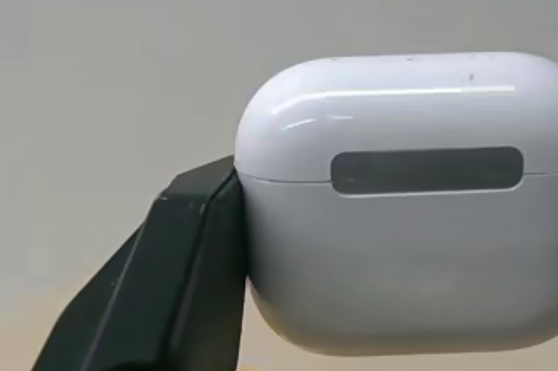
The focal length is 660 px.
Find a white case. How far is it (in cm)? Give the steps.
Pixel: (422, 224)
Endpoints: (417, 56), (428, 351)
Size in the image = √((428 − 417)² + (351 − 56)²) = 295 px
Actual size ≈ 4.1 cm
Distance from the camera = focal length × actual size / size in the image = 660 × 4.1 / 295 = 9.2 cm
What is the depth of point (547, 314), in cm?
8.8
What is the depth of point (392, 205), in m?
0.085
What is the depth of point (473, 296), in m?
0.088
